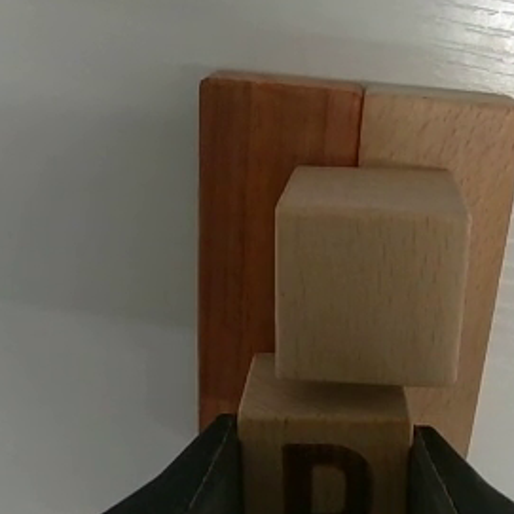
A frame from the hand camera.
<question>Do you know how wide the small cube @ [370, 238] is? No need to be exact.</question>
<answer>My estimate is 3 cm.</answer>
